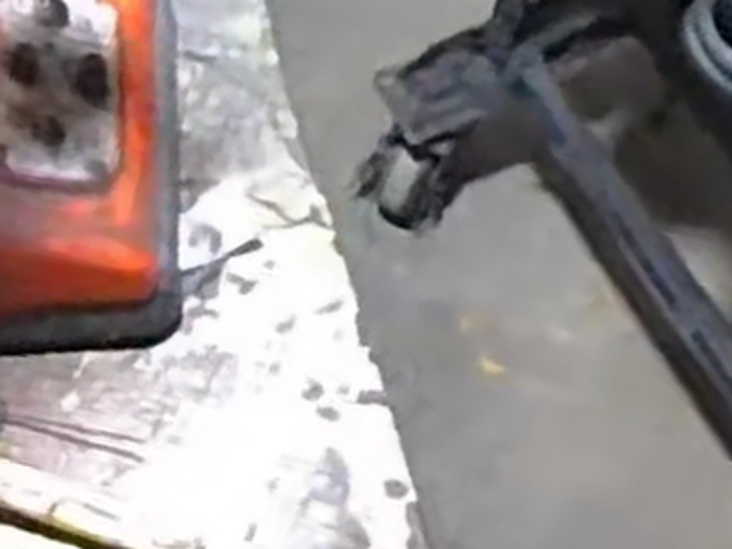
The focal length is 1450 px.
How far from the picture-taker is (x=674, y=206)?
113.3 cm

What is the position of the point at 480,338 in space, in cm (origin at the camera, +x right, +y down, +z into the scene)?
(8.6, 4.8, 111.5)

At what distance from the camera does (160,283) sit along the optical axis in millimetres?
625

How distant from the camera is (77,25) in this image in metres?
0.639

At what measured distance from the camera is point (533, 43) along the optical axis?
3.448 feet

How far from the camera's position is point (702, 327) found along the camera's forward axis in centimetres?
97.9

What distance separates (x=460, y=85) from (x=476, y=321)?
18.5 centimetres

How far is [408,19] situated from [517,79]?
61.0cm

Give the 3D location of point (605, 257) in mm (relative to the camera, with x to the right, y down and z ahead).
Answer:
(176, -12, 1105)

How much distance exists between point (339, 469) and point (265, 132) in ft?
0.574

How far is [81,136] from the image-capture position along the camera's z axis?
0.616m

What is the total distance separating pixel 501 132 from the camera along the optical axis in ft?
3.527

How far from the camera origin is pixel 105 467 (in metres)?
0.622

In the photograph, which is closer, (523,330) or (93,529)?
(93,529)

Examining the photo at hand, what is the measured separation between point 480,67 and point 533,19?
0.159ft

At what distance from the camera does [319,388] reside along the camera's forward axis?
0.645 m

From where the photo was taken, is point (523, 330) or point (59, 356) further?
point (523, 330)

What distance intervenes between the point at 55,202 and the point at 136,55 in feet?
0.320

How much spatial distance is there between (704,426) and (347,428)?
0.503 meters

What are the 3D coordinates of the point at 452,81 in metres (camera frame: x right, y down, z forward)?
(0.060, -0.136, 1.048)

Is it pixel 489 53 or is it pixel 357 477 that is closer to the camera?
pixel 357 477
